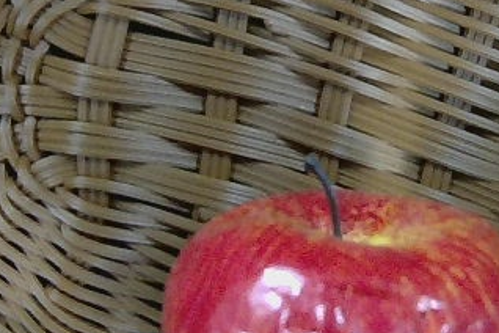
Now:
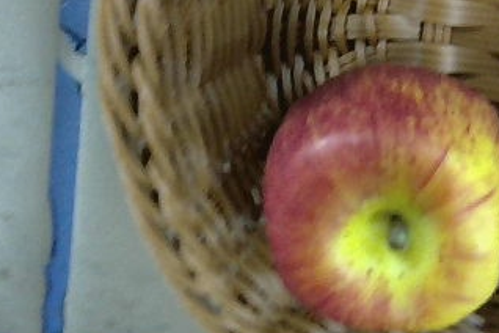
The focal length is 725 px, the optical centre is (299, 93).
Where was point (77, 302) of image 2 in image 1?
out of view
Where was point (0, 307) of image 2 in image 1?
out of view
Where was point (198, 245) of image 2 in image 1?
out of view
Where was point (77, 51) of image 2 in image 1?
out of view
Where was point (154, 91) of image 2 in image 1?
out of view
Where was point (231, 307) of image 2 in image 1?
out of view
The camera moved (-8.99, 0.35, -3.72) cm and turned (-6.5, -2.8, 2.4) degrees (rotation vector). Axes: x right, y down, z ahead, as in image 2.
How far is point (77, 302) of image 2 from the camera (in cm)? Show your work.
Same point in image 1: out of view, so can't triangulate
Depth by eye ≈ 26.8 cm
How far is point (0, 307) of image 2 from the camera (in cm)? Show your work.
Same point in image 1: out of view, so can't triangulate
Depth by eye ≈ 27.0 cm
